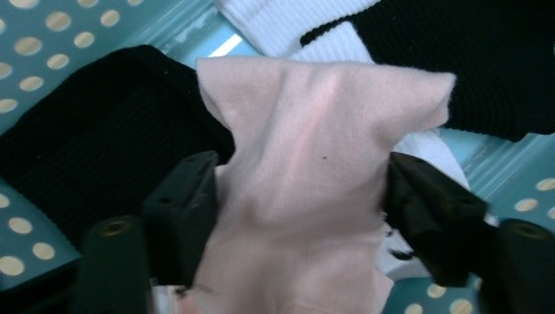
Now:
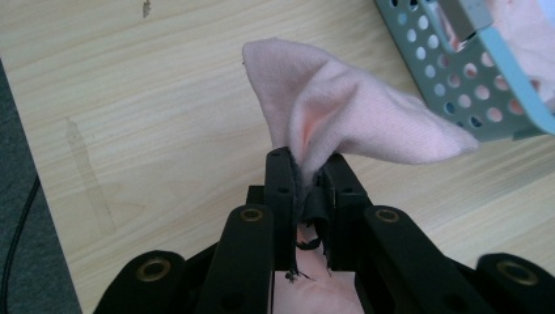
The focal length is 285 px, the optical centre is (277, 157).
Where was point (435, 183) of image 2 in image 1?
out of view
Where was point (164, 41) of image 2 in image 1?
out of view
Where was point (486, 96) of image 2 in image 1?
out of view
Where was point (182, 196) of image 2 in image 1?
out of view
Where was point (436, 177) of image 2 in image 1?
out of view
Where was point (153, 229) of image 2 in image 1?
out of view
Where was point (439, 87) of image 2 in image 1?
out of view
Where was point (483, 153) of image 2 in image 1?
out of view
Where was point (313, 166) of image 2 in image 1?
moved
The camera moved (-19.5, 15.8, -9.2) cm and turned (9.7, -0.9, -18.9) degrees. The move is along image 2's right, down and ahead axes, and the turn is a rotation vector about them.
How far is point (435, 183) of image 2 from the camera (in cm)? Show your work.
Same point in image 1: out of view, so can't triangulate
Depth ≈ 21.7 cm
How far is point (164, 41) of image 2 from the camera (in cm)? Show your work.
Same point in image 1: out of view, so can't triangulate
Depth ≈ 22.0 cm
